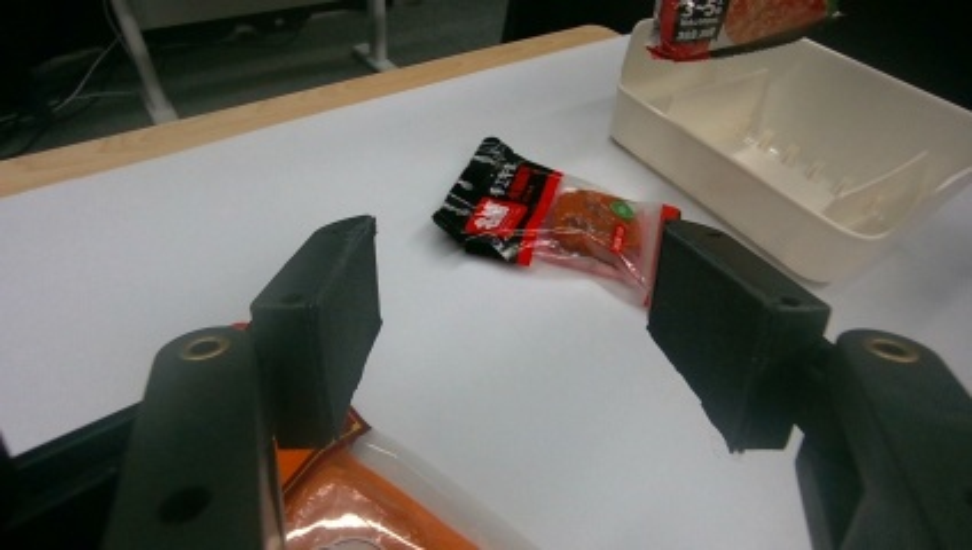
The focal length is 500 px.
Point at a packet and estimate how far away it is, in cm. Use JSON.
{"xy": [702, 28], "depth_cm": 32.8}
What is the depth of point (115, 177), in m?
0.332
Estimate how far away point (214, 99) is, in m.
1.610
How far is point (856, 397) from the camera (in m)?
0.063
